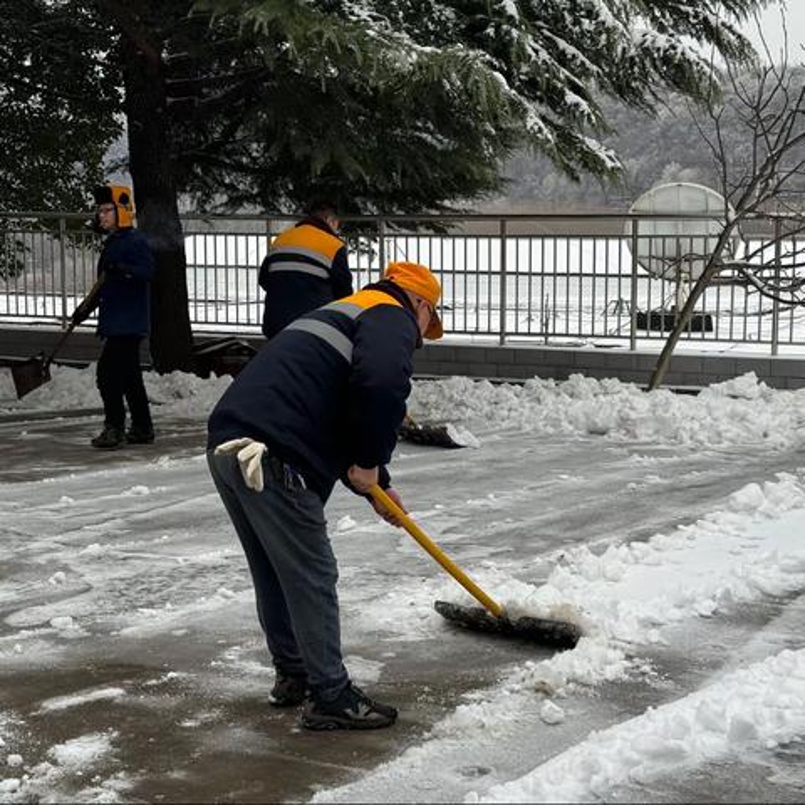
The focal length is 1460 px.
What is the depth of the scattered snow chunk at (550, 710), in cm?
485.5
